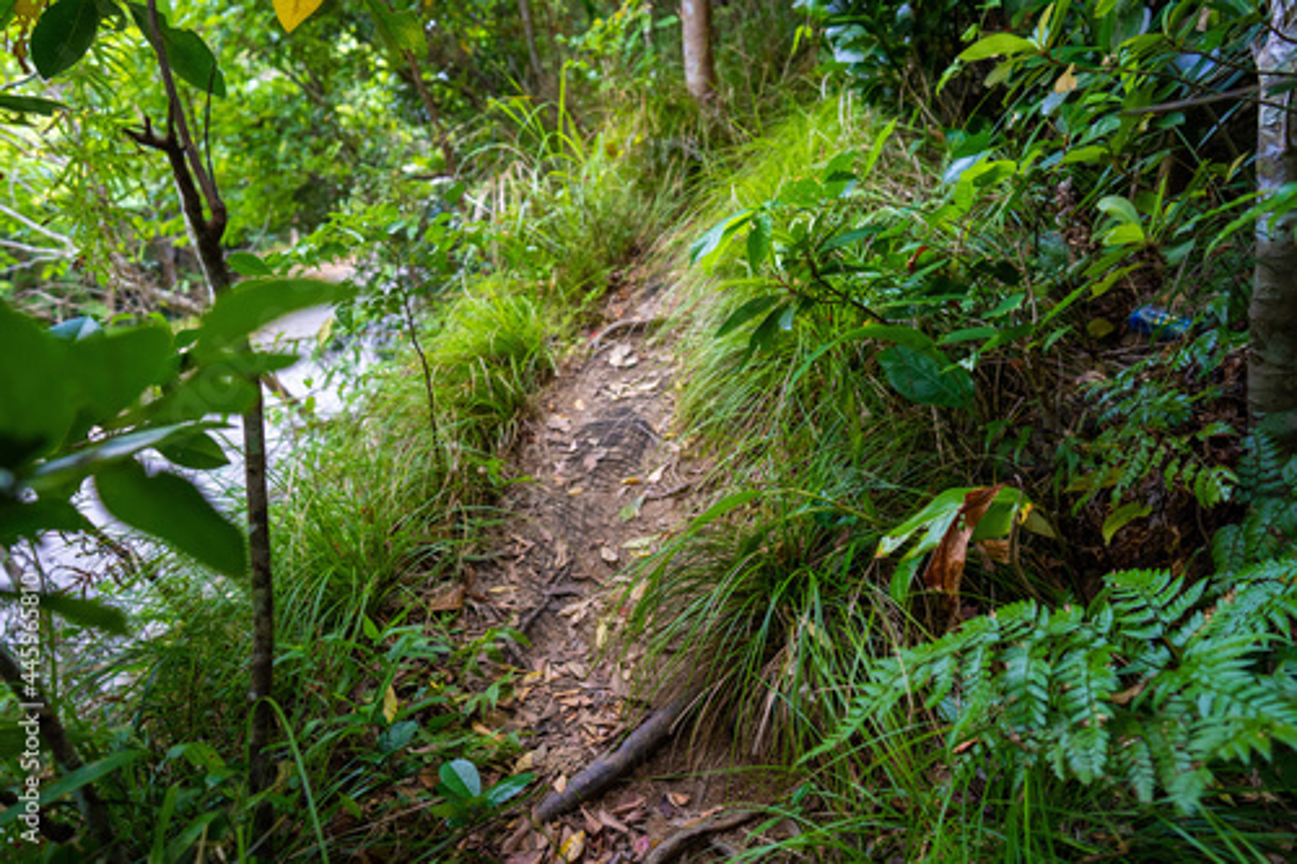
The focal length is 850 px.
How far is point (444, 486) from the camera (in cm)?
233.4
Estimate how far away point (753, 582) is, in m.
1.821
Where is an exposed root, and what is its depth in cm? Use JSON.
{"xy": [616, 761], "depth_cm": 171.8}
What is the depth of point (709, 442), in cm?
235.6
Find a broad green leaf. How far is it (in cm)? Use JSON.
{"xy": [102, 452], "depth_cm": 63.7}
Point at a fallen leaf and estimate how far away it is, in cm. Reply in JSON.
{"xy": [958, 540], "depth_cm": 146.1}
